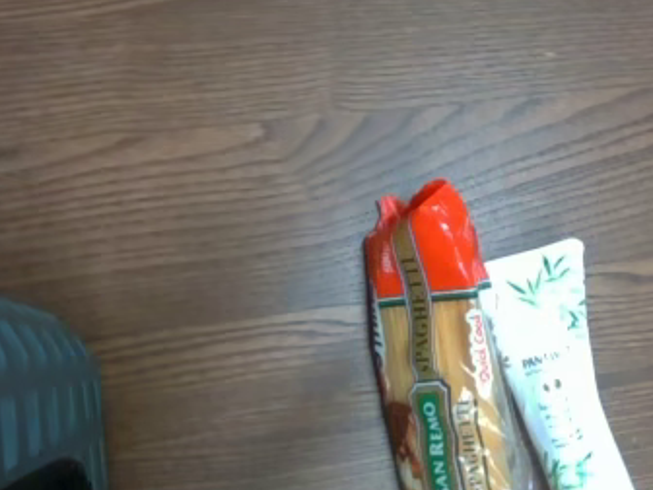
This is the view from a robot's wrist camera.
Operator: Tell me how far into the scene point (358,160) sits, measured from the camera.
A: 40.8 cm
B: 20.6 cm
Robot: A
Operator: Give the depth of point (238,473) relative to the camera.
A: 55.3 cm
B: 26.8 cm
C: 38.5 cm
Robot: C
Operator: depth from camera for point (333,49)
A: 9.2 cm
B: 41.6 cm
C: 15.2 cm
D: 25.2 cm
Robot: B
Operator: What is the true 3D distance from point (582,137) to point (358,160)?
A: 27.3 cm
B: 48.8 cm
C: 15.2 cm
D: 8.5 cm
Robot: C
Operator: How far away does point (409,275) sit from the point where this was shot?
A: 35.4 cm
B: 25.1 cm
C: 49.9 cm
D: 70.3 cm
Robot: A
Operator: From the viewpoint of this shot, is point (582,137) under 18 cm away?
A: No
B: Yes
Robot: A
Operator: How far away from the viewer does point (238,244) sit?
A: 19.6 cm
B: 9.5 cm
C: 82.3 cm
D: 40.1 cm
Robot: D
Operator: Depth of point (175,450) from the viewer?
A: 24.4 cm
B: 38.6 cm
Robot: B
